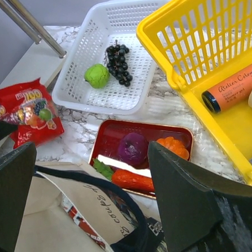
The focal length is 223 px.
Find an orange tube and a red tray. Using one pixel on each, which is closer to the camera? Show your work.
Orange tube: pixel (237, 85), depth ≈ 44.4 cm
Red tray: pixel (107, 136), depth ≈ 59.3 cm
Compare the depths: 44.4 < 59.3
Answer: orange tube
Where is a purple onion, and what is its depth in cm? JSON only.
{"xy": [132, 148], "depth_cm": 49.2}
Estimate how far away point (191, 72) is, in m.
0.543
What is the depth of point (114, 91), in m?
0.641
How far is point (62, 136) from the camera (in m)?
0.669
